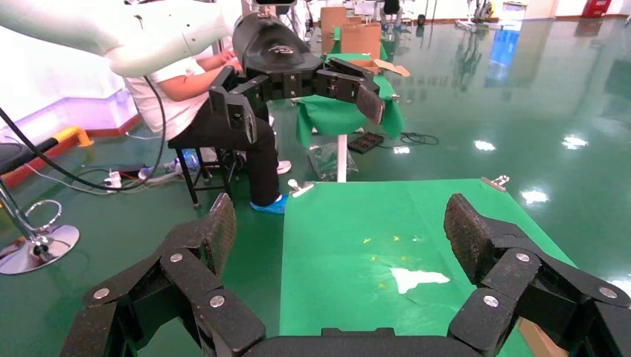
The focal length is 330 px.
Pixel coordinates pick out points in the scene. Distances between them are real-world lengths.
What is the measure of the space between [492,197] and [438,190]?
14.1cm

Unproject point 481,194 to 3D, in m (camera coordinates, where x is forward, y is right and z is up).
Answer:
(0.883, 0.449, -0.034)

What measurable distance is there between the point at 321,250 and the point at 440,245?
0.263m

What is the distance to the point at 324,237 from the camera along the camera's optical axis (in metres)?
0.749

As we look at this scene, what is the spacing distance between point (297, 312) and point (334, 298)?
0.243ft

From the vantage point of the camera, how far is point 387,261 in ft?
2.240

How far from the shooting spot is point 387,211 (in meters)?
0.826

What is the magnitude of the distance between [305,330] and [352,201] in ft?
1.264

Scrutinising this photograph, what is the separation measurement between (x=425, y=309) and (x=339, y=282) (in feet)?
0.543

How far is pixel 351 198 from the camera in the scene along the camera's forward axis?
0.879 meters

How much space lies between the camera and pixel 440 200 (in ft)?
2.815

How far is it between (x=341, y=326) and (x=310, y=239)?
225 millimetres

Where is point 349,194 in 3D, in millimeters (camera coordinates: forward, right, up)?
(893, 87, -34)

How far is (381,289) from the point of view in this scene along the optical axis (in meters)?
0.622

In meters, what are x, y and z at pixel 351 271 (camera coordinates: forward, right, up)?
(0.662, 0.069, -0.183)

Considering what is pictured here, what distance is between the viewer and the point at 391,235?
0.750 meters

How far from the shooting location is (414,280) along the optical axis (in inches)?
25.21

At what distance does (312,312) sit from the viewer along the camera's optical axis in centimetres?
58.6
